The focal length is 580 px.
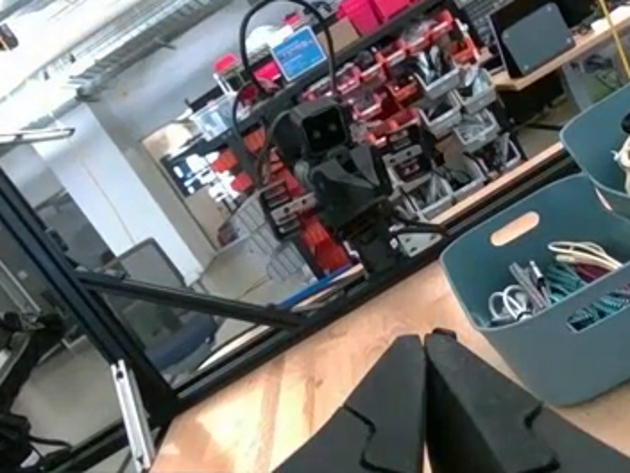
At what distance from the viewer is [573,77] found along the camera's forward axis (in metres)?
2.50

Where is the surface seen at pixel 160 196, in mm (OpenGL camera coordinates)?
(-1293, 336, -5037)

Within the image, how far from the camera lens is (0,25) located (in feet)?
12.82

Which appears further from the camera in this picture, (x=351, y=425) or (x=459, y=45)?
(x=459, y=45)

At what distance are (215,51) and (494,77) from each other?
2.90 meters

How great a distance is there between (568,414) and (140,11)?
4.64 metres

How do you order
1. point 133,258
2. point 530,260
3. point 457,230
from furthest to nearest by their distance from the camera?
point 133,258 → point 457,230 → point 530,260

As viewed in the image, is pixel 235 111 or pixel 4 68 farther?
pixel 4 68

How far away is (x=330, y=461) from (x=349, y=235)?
70.2 centimetres

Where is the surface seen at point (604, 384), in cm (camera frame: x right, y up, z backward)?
(17.6, -9.0, -33.5)

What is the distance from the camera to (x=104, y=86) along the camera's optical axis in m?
4.81

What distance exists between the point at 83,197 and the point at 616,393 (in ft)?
16.80

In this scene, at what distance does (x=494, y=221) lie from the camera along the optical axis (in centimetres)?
51.2

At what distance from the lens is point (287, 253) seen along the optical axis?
3.04 meters

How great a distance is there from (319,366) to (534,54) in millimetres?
2014

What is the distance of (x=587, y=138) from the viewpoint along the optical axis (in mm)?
489

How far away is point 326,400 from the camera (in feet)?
1.90

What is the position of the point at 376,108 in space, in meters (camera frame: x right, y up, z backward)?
(0.261, 0.527, -2.399)

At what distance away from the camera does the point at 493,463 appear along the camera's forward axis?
0.06 m

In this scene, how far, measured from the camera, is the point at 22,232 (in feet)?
2.48

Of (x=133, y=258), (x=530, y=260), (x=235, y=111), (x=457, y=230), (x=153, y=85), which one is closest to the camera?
(x=530, y=260)

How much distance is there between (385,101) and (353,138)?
72.16 inches

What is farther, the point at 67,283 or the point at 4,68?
the point at 4,68
